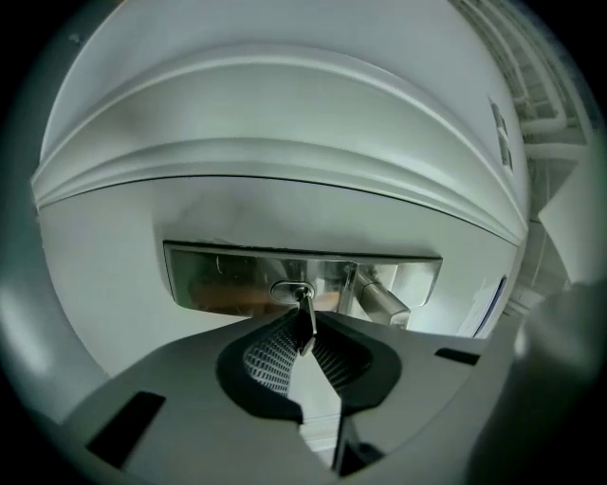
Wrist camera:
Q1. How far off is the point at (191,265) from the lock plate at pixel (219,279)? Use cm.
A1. 2.7 centimeters

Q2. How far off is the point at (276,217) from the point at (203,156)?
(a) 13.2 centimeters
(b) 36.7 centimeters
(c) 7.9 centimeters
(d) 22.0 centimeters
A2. (c) 7.9 centimeters

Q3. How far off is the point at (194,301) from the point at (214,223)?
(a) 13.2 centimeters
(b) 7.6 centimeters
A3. (b) 7.6 centimeters

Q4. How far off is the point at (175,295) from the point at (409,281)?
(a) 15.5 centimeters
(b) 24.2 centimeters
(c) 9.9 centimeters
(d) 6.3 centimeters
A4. (b) 24.2 centimeters

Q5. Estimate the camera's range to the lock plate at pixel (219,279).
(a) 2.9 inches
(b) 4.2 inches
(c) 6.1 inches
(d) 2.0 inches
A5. (b) 4.2 inches

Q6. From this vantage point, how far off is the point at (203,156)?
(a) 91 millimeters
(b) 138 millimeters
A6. (a) 91 millimeters

